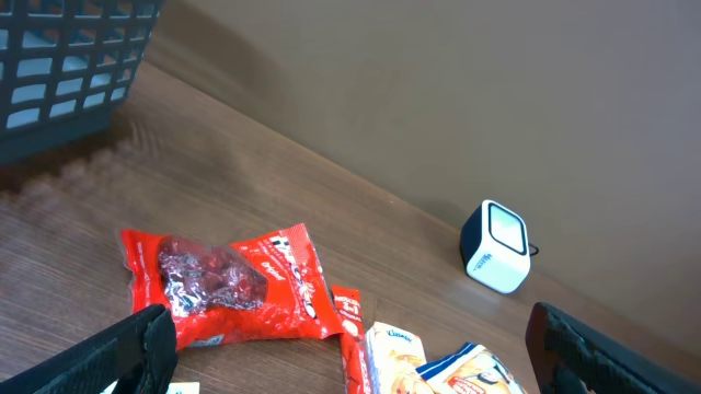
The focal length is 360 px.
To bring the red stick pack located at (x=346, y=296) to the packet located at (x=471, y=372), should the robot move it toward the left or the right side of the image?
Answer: Right
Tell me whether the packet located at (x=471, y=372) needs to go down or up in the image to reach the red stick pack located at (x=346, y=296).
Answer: Up
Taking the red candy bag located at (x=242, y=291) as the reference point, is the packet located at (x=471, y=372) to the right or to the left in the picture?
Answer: Right
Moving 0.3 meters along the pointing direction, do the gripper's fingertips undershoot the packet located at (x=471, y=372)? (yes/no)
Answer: No
